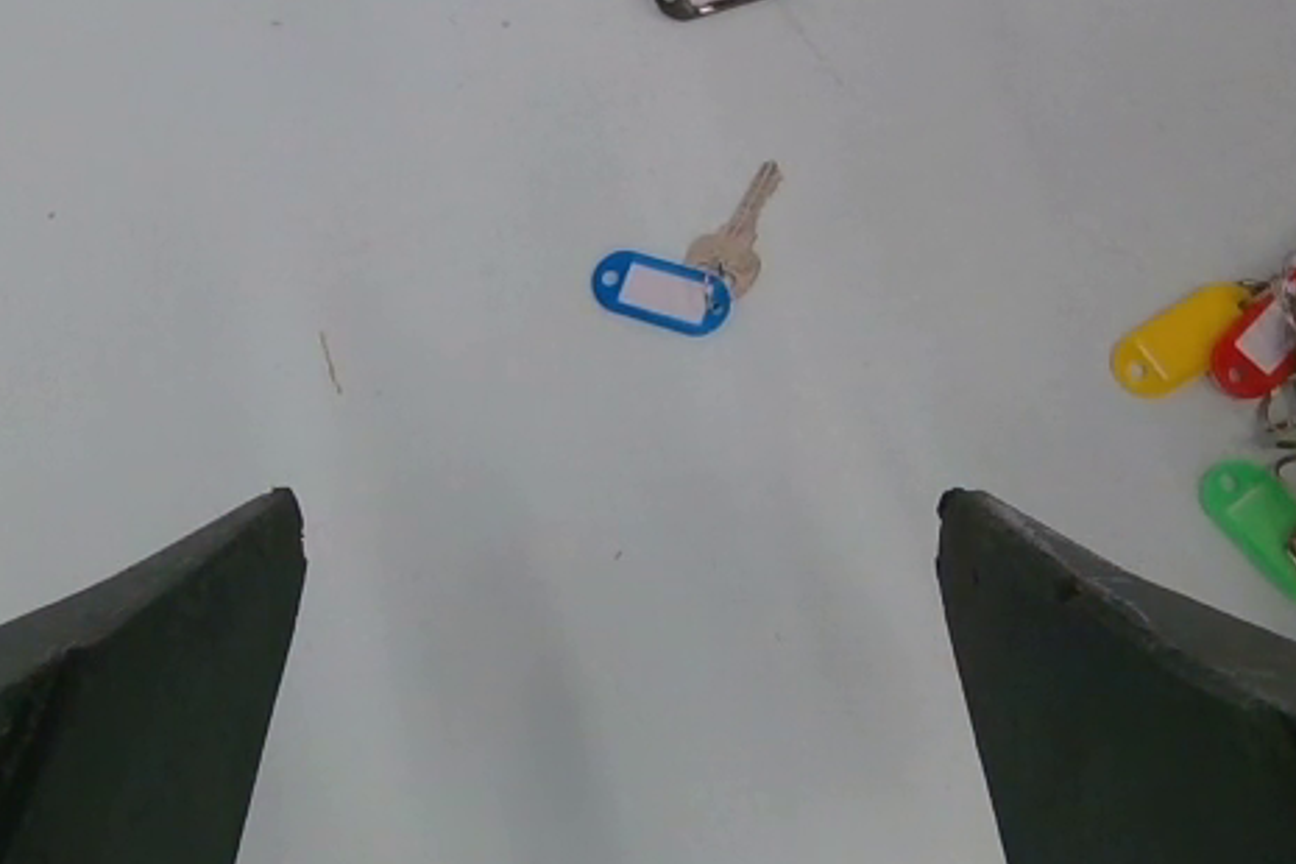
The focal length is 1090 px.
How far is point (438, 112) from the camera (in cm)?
40.4
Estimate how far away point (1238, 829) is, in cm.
7.7
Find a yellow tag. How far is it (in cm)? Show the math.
Position in the image: (1166, 352)
Endpoints: (1118, 381), (1247, 303)
Span in the image = √((1247 − 1118)² + (381 − 303)²) = 151 px
Physical span ≈ 4.8 cm
Depth = focal length × physical span ÷ span in the image = 1090 × 4.8 ÷ 151 = 34.6 cm
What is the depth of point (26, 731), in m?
0.082
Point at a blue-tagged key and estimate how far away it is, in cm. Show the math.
Position in the image: (670, 296)
Endpoints: (594, 273), (728, 312)
Span in the image = √((728 − 594)² + (312 − 273)²) = 140 px
Physical span ≈ 4.8 cm
Depth = focal length × physical span ÷ span in the image = 1090 × 4.8 ÷ 140 = 37.4 cm
